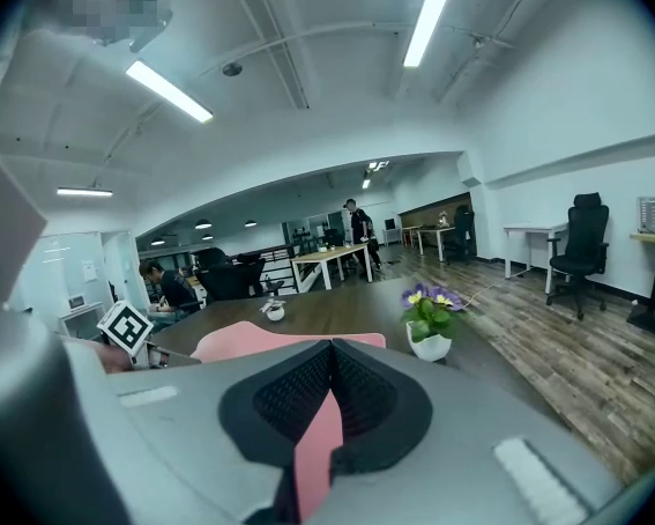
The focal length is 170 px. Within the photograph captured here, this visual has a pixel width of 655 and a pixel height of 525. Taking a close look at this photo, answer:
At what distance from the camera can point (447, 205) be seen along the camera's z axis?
3.52 metres

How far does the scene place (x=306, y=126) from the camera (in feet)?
8.09

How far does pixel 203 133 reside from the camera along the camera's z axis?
2529mm

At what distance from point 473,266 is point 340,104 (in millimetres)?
3690

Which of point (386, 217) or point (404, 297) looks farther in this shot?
point (386, 217)

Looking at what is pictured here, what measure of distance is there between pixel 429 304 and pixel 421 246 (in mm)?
4745

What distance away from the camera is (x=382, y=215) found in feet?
17.30

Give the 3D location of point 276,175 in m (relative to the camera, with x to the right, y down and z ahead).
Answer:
(-0.868, -1.468, 2.693)

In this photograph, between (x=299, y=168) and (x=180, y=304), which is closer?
(x=180, y=304)

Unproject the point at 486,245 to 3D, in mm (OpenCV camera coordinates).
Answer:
(2843, -269, 2439)

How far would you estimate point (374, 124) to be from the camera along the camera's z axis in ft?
7.73

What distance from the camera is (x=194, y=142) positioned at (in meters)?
2.59

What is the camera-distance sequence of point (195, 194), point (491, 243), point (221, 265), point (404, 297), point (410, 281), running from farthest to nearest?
point (195, 194)
point (491, 243)
point (221, 265)
point (410, 281)
point (404, 297)

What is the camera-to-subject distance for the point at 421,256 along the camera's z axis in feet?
13.68

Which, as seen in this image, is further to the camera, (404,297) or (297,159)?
(297,159)

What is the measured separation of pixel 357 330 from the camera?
465mm

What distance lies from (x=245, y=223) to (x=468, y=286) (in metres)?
5.46

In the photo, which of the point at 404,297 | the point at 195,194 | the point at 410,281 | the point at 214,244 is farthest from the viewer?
the point at 214,244

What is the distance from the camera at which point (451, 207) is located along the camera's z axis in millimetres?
3411

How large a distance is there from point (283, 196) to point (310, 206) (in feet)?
2.84

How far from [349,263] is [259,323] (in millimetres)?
4225

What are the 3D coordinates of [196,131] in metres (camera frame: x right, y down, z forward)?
(-2.570, -2.510, 2.419)

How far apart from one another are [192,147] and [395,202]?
5.60 m
